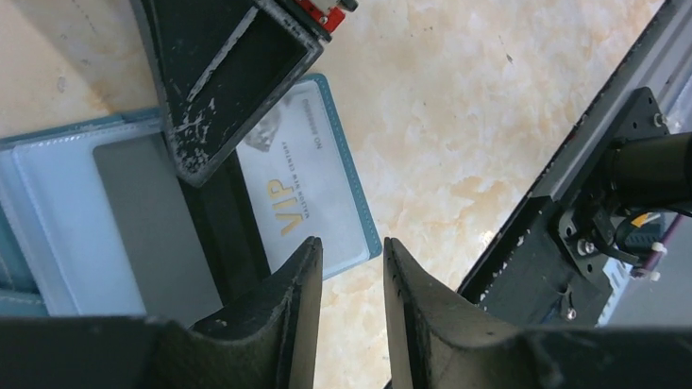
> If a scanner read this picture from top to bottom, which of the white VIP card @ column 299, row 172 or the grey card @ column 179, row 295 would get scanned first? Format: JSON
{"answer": "the white VIP card"}
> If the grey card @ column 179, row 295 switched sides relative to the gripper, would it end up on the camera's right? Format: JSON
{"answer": "yes"}
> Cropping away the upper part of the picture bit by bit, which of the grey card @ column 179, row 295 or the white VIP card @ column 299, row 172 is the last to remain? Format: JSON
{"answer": "the grey card"}
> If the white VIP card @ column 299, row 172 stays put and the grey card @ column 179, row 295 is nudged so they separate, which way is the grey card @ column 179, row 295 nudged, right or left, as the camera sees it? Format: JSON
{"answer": "left"}
